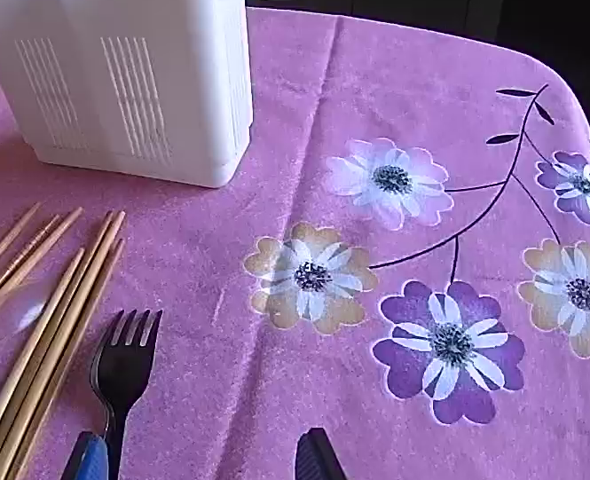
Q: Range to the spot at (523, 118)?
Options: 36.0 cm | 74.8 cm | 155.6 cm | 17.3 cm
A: 36.0 cm
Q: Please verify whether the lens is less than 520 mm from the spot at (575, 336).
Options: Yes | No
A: Yes
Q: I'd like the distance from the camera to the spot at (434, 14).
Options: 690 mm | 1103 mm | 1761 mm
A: 1761 mm
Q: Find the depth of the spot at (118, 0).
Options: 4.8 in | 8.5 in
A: 8.5 in
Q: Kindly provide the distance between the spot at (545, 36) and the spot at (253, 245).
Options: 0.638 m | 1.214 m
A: 1.214 m
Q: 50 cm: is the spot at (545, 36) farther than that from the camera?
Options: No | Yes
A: Yes
